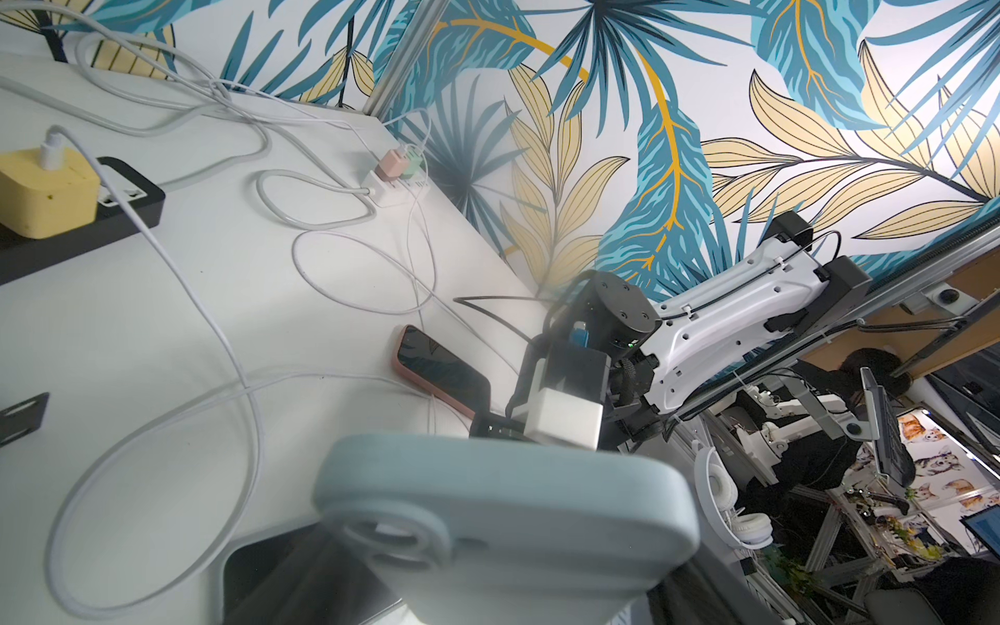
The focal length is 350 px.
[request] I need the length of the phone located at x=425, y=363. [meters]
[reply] ~0.148 m
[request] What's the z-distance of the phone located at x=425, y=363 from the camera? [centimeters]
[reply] ~44.2 cm
